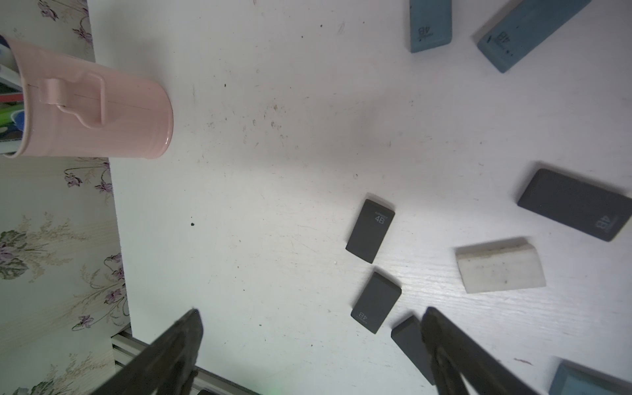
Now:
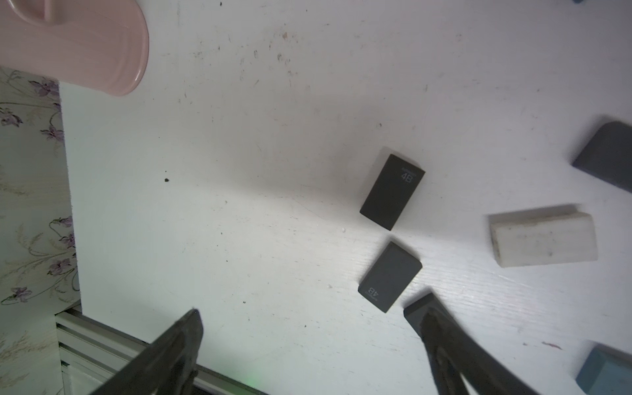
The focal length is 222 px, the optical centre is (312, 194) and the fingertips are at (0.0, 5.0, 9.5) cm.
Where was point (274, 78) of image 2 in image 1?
[269, 141]
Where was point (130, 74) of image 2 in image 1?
[160, 143]
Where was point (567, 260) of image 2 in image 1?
[521, 286]
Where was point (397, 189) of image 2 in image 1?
[373, 229]
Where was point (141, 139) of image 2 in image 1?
[171, 192]
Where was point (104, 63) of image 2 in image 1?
[142, 140]
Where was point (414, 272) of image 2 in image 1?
[396, 297]
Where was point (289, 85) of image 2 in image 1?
[281, 145]
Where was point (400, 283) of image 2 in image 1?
[385, 308]
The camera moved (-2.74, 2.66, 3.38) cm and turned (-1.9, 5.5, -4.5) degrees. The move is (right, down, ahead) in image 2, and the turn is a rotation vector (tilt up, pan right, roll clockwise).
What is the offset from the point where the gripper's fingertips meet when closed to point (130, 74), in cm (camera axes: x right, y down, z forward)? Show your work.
In image 1: (160, 143)
Lens distortion: small, but non-square pixels can throw off triangulation
Estimated depth: about 21.0 cm
Right of the camera: about -17.3 cm
Down from the camera: about -10.7 cm
Offset = (right, down, depth) - fingertips = (-17.3, -10.7, 21.0) - (0.0, 5.0, 9.5) = (-17.3, -15.7, 11.5) cm
Between the fingers? no
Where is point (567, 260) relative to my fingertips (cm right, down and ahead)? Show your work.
In image 1: (521, 286)
Lens distortion: small
With the camera's turn undone = (521, 286) rotated by (1.9, -5.5, 4.5) degrees = (475, 285)
Parallax in x = 475 - 567 = -92 px
Pixels from centre = 475 - 312 = 163 px
Depth = (focal length * move right - pixels from centre * move ahead) / parallax = (222 * (-2.74) - 163 * 3.38) / (-92) = (-608.28 - 550.94) / (-92) = -1159.22 / (-92) = 12.6 cm
Right of the camera: about 14.6 cm
Down from the camera: about 3.5 cm
Offset = (right, down, depth) - fingertips = (14.6, 3.5, 12.6) - (0.0, 5.0, 9.5) = (14.6, -1.5, 3.1) cm
Between the fingers? no
